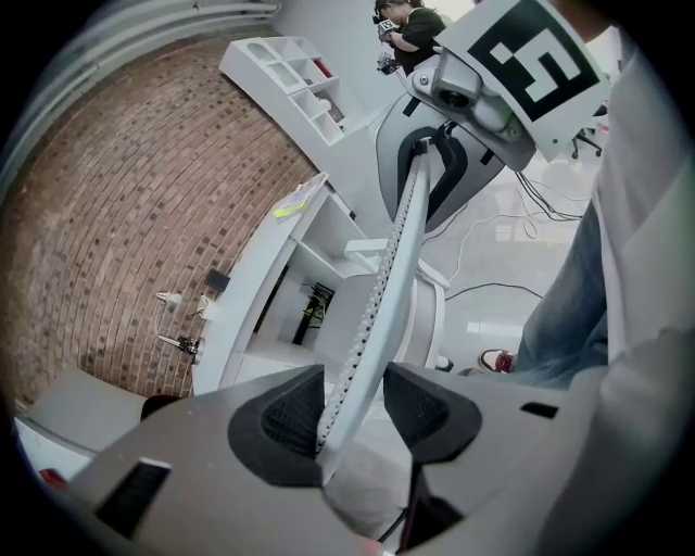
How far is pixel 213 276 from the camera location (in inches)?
28.86

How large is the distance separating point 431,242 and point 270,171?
1279mm

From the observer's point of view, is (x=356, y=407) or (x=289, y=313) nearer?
(x=356, y=407)

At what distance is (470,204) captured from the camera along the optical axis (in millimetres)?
960

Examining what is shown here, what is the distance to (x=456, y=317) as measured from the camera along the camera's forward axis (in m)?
0.745

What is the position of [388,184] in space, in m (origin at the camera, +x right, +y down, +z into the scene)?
(0.032, -0.080, 0.124)

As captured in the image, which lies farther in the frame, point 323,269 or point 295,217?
point 323,269

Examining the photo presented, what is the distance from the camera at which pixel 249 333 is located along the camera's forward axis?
0.542m

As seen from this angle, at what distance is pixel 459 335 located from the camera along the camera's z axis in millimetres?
701

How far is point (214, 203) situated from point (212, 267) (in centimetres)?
39.8

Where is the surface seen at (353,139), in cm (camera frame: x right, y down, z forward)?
(2.4, -100.2, 96.2)

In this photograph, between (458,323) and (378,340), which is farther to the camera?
(458,323)

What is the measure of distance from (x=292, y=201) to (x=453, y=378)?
0.805 metres

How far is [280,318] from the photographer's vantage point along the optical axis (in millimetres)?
1068

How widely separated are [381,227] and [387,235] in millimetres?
124

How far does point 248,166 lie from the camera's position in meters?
0.902

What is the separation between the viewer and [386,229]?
139.3cm

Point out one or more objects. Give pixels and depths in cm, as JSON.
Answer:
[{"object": "white bench", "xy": [255, 292], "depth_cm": 52.7}]
